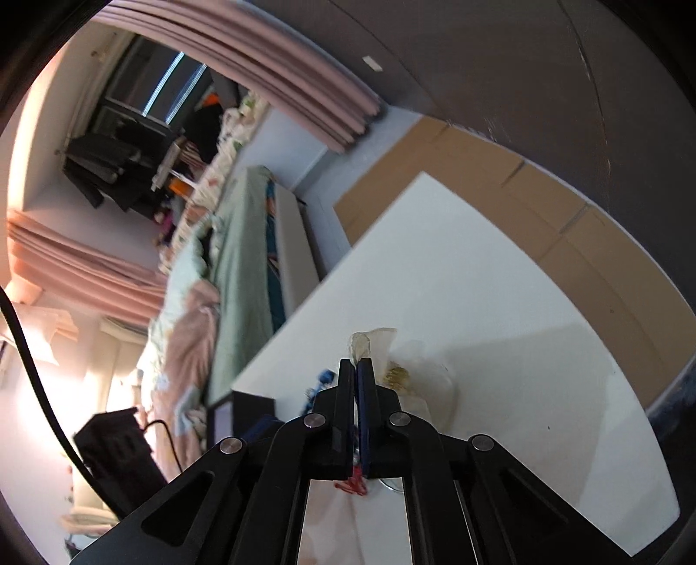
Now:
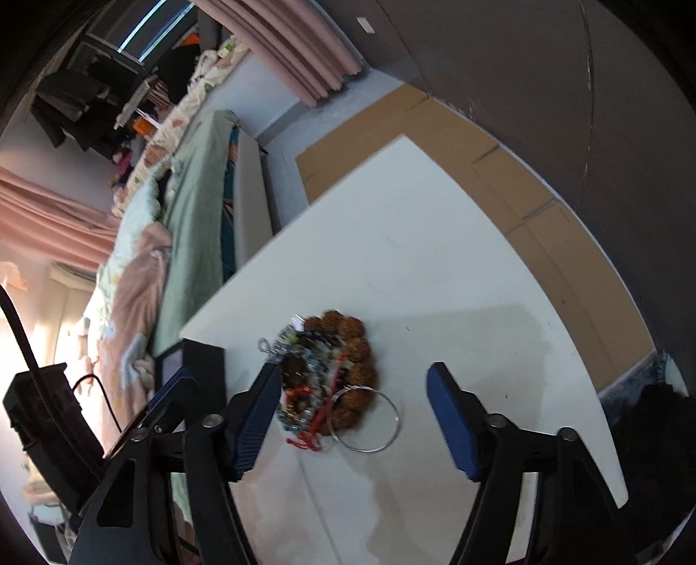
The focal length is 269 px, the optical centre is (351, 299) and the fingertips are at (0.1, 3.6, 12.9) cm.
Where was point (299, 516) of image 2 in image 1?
[347, 559]
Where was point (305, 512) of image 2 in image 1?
[349, 555]
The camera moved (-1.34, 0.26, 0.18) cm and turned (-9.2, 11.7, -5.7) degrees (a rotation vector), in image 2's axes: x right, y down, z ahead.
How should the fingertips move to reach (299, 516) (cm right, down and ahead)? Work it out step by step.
Match in image 1: (347, 559)
Lens distortion: too large to triangulate
Estimated depth ≈ 17.9 cm
Right of the camera ≈ -4.7 cm
Down from the camera ≈ 19.6 cm
Offset = (right, down, depth) - fingertips = (-4.7, 19.6, 17.9) - (0.1, 3.6, 12.9) = (-4.8, 16.0, 5.0) cm
Between the fingers? no
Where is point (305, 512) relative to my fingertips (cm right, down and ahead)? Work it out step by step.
Match in image 1: (349, 555)
Lens distortion: too large to triangulate
Estimated depth ≈ 17.8 cm
Right of the camera ≈ -4.1 cm
Down from the camera ≈ 18.8 cm
Offset = (right, down, depth) - fingertips = (-4.1, 18.8, 17.8) - (0.1, 3.6, 12.9) = (-4.2, 15.2, 4.9) cm
Between the fingers? no
